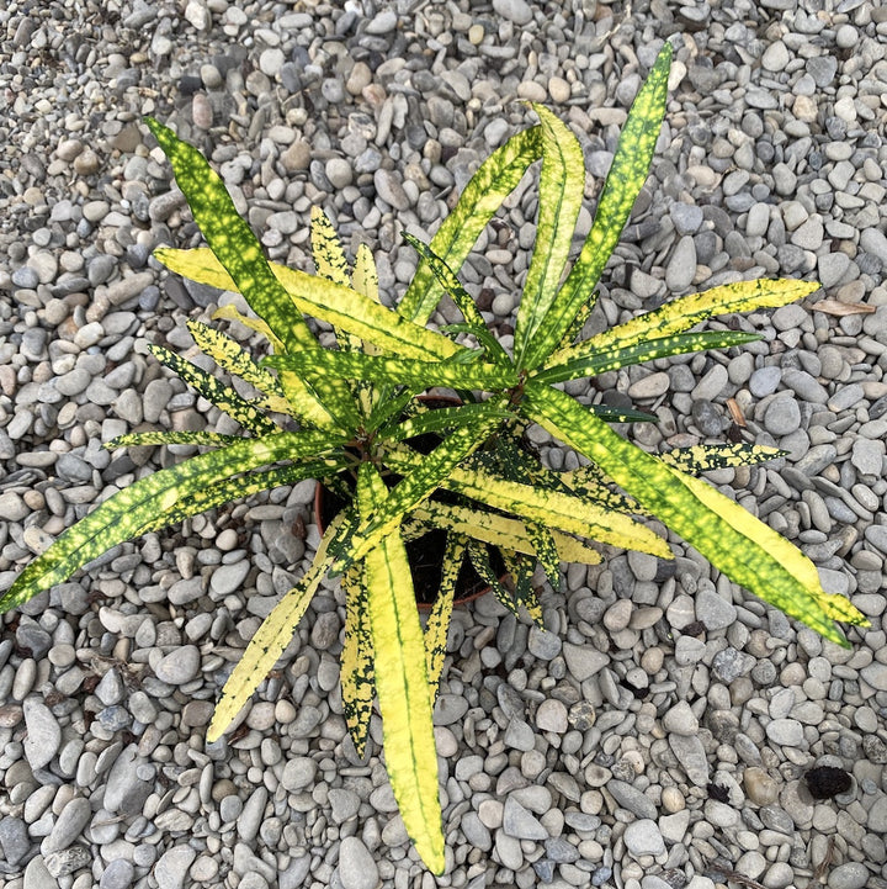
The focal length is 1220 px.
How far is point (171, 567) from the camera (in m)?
0.91
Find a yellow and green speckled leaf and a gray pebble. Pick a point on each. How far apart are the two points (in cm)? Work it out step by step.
Yellow and green speckled leaf: at (402, 681), depth ≈ 64.1 cm
Gray pebble: at (40, 734), depth ≈ 85.6 cm
Gap across the image ≈ 27.4 cm
Depth gap = 85.6 - 64.1 = 21.5 cm
Distance = sqrt(gap across the image^2 + depth gap^2) = sqrt(27.4^2 + 21.5^2) = 34.8 cm
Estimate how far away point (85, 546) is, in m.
0.63
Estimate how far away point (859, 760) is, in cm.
85.6
